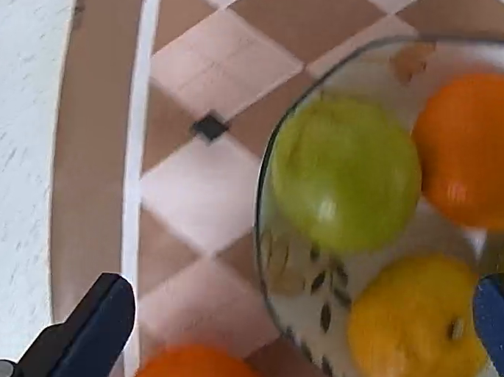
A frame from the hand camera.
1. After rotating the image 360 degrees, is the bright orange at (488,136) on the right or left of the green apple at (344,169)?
right
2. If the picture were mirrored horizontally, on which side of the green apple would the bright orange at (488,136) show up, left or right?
left
